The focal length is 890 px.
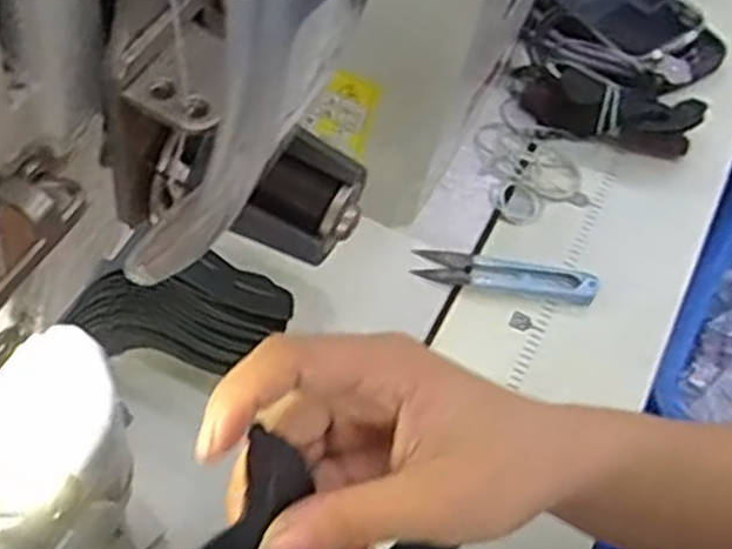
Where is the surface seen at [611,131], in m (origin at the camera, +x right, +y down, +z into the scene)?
(0.153, -0.089, 0.565)

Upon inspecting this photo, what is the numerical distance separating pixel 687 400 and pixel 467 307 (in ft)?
1.84

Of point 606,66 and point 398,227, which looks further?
point 606,66

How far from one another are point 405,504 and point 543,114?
37.1 cm

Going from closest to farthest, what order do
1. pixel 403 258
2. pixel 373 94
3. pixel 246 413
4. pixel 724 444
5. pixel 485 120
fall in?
pixel 246 413 → pixel 724 444 → pixel 373 94 → pixel 403 258 → pixel 485 120

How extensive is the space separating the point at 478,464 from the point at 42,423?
0.419 feet

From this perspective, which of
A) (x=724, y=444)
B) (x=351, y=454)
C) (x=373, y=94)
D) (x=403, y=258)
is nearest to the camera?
(x=351, y=454)

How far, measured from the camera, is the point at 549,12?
2.023 ft

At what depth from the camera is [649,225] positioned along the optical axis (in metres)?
0.56

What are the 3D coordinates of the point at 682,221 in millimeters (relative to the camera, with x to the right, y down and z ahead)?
(194, -33, 560)

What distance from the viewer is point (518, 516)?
272 mm

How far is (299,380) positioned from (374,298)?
24.4 cm

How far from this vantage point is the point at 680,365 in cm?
98.4

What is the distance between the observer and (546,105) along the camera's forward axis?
1.869 feet

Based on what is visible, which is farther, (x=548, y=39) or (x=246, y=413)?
(x=548, y=39)

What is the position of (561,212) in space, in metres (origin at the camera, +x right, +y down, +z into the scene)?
(0.118, -0.038, 0.546)

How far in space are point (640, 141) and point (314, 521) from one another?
0.39m

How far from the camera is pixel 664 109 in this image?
22.69 inches

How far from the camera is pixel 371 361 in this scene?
26.6cm

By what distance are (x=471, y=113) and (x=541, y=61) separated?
70mm

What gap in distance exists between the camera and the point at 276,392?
0.834 feet

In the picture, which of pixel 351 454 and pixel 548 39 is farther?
pixel 548 39

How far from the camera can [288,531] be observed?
259 mm
